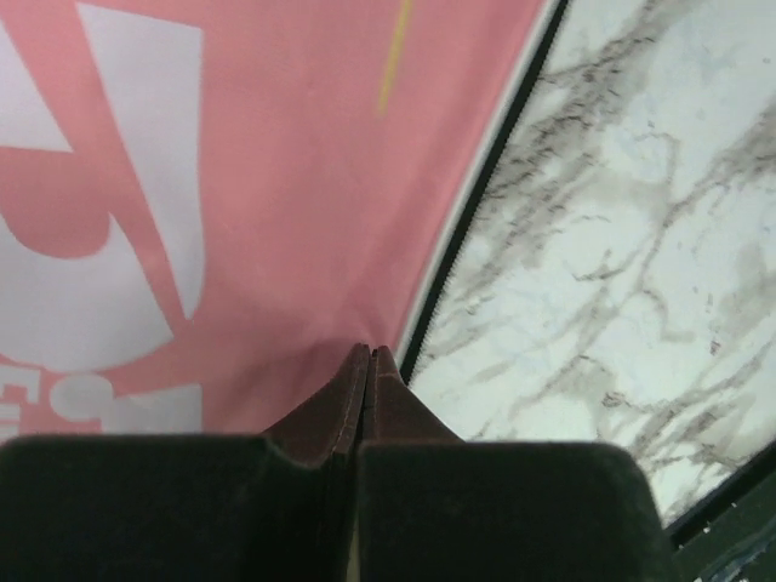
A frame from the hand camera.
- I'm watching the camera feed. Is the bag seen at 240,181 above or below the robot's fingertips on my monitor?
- In the picture, the bag seen at 240,181 is above the robot's fingertips.
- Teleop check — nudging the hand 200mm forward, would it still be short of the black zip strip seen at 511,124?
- no
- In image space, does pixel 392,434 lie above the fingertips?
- No.
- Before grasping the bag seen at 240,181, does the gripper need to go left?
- yes
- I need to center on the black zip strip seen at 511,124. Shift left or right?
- Right, judging by the image.
